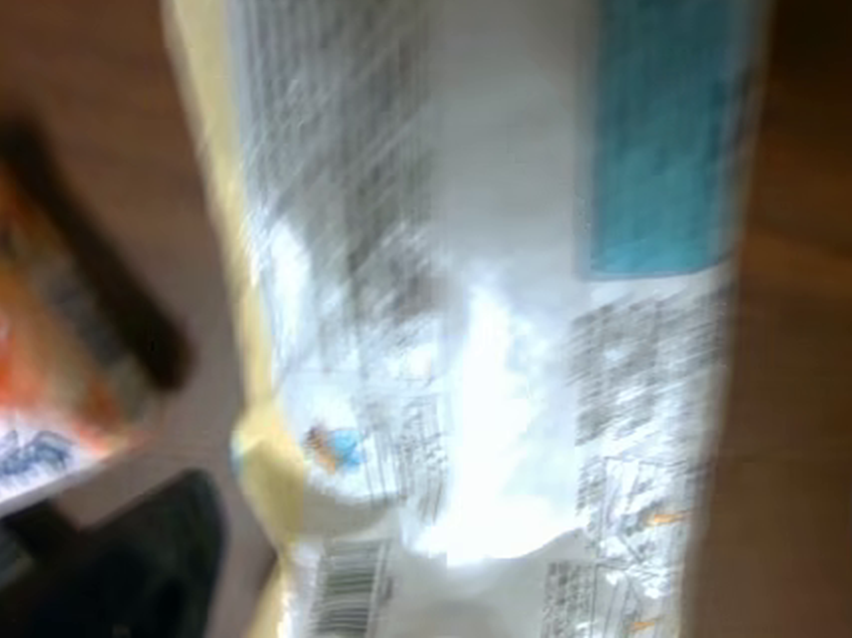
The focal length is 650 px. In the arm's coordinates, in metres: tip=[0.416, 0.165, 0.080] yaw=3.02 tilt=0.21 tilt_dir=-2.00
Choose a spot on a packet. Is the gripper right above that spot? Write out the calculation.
Packet: pixel (18, 399)
Going straight down, the gripper lands at: (507, 381)
Offset right in the picture ≈ -0.109 m
Offset up in the picture ≈ -0.005 m
Picture right, in the arm's axes = (cos(yaw), sin(yaw)) = (cos(3.02), sin(3.02)) = (-0.993, 0.121)
Picture up, in the arm's axes = (-sin(yaw), cos(yaw)) = (-0.121, -0.993)
Move = offset right * picture right + offset up * picture up = -0.109 * (-0.993, 0.121) + (-0.005) * (-0.121, -0.993) = (0.109, -0.008) m
Target = tip + move = (0.416, 0.165) + (0.109, -0.008) = (0.525, 0.157) m
Distance to move = sqrt(0.109^2 + (-0.008)^2) = 0.109 m
Lined up (within 0.02 m)? 0.109 >= 0.02, so no
